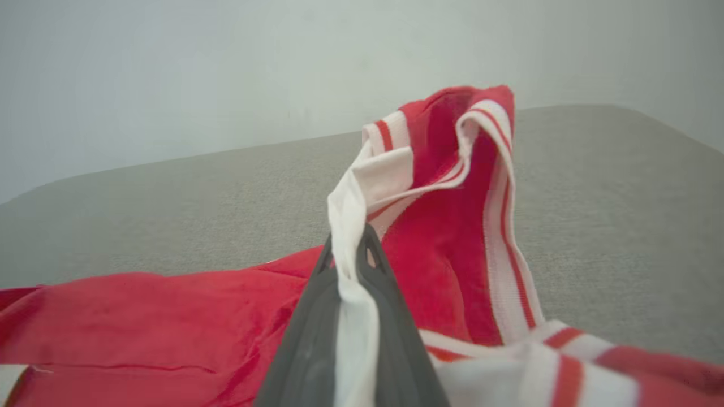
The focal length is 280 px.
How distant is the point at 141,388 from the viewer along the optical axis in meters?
0.146

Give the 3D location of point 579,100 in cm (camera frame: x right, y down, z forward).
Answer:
(39.5, -22.7, 49.5)

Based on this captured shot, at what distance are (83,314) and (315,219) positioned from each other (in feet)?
0.576

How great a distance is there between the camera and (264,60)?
0.482 m

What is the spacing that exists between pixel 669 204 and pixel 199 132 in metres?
0.690

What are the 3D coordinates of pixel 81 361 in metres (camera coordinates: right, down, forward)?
(-0.172, 0.084, 0.160)

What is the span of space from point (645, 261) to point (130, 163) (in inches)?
32.74

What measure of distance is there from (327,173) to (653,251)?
0.261 metres

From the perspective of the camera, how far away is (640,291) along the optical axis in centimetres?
14.7

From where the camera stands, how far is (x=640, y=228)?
0.586 feet

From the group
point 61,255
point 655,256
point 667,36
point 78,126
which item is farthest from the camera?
point 78,126

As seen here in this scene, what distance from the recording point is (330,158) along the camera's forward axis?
32.4 centimetres

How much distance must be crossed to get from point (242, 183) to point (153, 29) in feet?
1.308

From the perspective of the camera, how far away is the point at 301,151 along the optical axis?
36.1 cm

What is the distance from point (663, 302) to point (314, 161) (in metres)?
0.308

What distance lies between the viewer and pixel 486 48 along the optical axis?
0.456 metres

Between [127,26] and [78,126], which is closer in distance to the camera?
[127,26]

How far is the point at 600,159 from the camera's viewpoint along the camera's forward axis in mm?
246

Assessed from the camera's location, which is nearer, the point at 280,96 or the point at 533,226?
the point at 533,226

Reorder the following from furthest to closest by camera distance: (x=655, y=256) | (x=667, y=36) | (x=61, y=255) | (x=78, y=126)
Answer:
(x=78, y=126)
(x=667, y=36)
(x=61, y=255)
(x=655, y=256)

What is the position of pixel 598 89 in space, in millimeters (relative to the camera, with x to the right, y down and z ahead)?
(422, -243, 483)

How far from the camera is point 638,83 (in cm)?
47.2

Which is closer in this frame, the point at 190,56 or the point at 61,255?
the point at 61,255
